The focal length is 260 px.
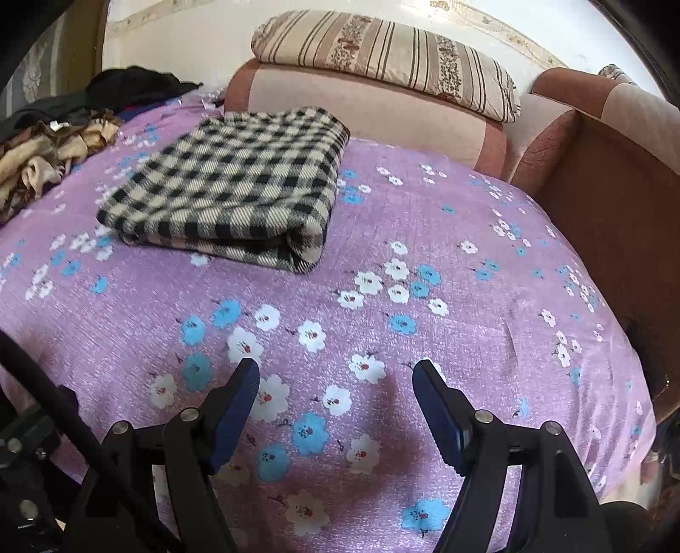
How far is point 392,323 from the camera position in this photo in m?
0.178

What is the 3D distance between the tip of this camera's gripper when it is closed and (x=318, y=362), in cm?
2.2

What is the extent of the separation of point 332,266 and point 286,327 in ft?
0.241

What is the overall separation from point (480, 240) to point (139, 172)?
402mm

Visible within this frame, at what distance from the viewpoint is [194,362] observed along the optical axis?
0.132 meters

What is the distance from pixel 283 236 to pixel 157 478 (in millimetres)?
188

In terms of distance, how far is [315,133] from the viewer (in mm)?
282

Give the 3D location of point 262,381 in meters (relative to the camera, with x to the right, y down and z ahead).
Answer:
(-0.040, 0.049, 0.133)

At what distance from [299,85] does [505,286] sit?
63.6 cm

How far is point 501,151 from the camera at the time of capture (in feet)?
1.814

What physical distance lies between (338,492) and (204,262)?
0.182 meters

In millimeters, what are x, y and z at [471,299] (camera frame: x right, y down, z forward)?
(123, 6, 214)

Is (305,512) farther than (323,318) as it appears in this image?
No

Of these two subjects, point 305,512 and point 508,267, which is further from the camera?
point 508,267

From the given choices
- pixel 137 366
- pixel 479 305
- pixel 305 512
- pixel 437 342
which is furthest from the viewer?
pixel 479 305

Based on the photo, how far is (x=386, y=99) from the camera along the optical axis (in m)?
0.506

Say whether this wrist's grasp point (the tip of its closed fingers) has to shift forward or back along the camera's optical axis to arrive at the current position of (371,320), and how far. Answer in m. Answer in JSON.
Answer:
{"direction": "forward", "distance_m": 0.048}

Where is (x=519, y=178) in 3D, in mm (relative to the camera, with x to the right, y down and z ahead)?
(547, -339, 580)

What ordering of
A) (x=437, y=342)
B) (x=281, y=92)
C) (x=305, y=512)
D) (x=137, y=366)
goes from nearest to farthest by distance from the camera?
1. (x=305, y=512)
2. (x=137, y=366)
3. (x=437, y=342)
4. (x=281, y=92)

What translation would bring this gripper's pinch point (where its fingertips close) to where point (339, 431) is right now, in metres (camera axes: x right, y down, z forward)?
(0.001, 0.036, -0.006)

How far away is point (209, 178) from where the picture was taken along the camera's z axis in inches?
8.43

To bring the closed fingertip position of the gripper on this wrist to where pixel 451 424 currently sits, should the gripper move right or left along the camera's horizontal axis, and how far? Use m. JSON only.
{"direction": "right", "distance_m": 0.037}

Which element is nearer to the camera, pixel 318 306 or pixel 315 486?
pixel 315 486

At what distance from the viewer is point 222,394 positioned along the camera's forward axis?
0.084 metres

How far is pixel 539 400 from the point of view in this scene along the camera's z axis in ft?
0.476

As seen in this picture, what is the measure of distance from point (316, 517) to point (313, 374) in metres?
0.081

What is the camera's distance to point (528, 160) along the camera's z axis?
53.1 cm
